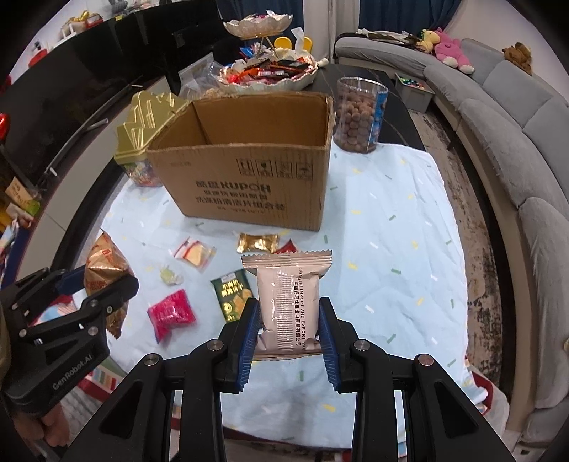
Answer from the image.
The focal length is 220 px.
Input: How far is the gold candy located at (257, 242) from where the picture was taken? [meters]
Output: Approximately 0.316 m.
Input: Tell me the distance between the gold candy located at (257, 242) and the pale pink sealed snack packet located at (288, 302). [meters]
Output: About 0.214 m apart.
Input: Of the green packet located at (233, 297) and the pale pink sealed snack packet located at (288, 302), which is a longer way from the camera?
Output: The green packet is farther.
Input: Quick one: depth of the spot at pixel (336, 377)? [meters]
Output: Around 0.063 m.
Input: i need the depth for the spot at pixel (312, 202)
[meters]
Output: The spot at pixel (312, 202) sits about 0.261 m away.
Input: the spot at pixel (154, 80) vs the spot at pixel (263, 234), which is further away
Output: I think the spot at pixel (154, 80).
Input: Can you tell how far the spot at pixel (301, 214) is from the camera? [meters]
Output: It's about 0.289 m away.
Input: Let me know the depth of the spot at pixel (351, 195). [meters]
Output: Roughly 0.355 m.
